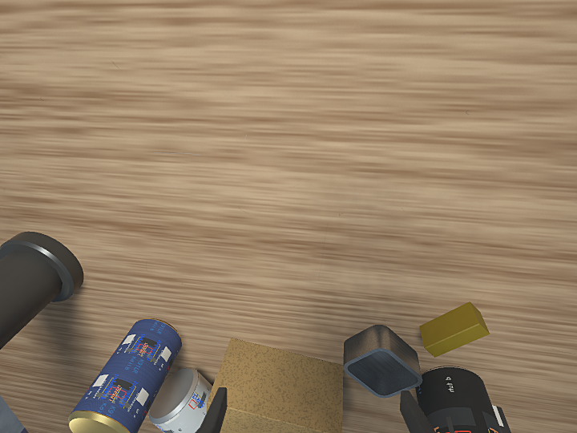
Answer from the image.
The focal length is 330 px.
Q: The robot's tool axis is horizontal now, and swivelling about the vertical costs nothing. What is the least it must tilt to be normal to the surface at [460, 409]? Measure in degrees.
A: 0
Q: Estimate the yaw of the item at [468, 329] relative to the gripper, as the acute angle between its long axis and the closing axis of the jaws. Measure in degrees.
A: 47
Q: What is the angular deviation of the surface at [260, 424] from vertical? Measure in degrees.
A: 90
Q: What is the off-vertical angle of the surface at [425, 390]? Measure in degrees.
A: 0
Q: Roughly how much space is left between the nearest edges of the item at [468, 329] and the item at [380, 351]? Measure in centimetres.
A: 2.6
